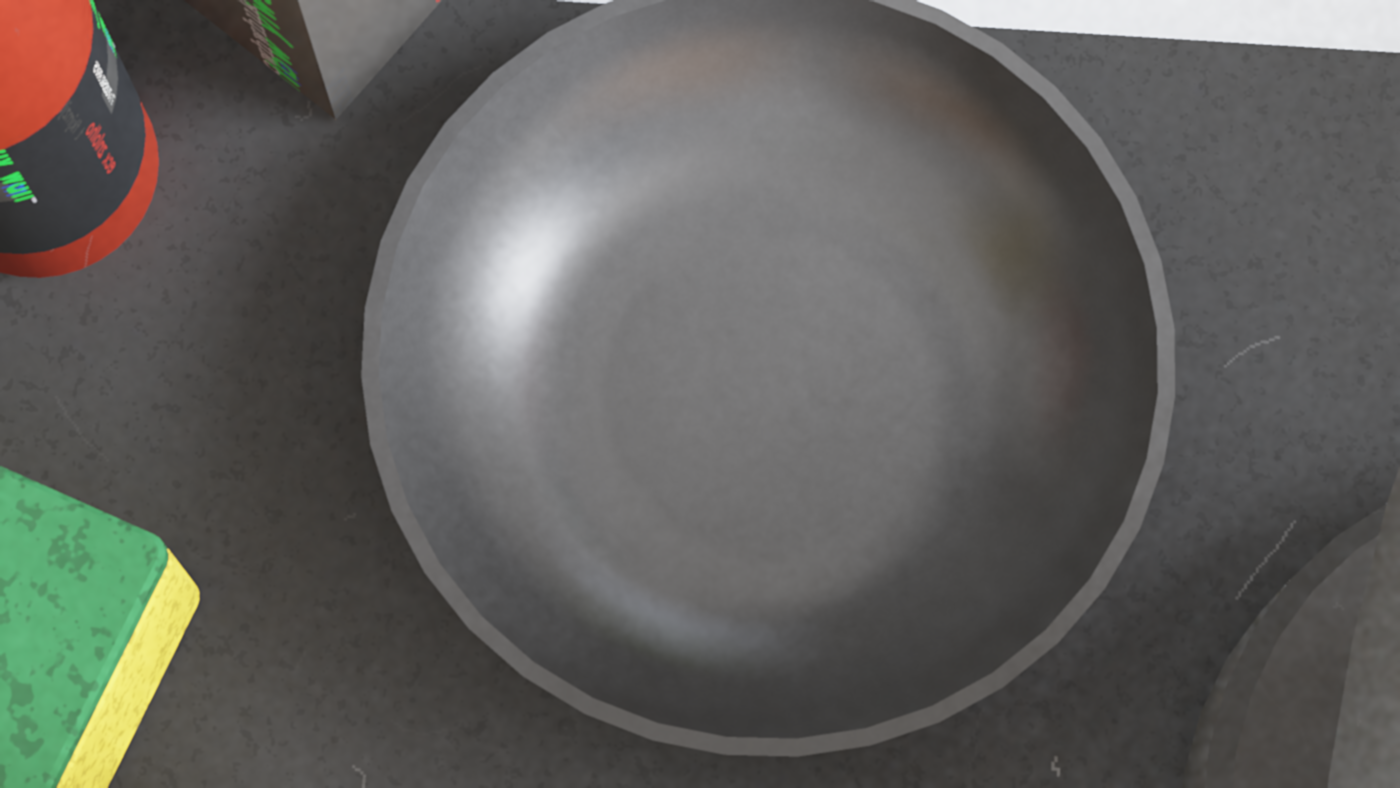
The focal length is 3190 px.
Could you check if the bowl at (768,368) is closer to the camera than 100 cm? Yep
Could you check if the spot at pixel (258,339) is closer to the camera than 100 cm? Yep
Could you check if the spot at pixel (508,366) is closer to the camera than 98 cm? Yep
